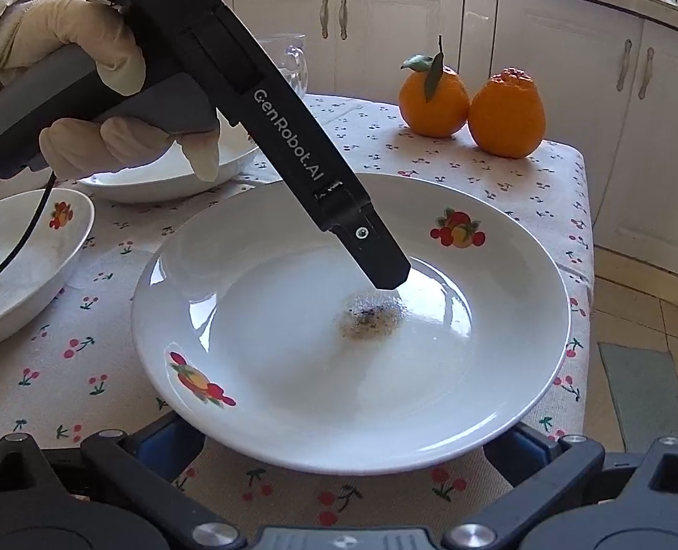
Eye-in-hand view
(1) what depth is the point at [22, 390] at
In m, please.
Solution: 0.166 meters
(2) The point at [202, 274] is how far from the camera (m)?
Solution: 0.183 meters
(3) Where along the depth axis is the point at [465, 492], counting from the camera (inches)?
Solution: 5.4 inches
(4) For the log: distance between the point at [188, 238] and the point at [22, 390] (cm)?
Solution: 11.4 centimeters
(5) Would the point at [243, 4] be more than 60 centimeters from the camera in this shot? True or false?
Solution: true
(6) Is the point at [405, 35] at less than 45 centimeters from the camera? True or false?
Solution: false
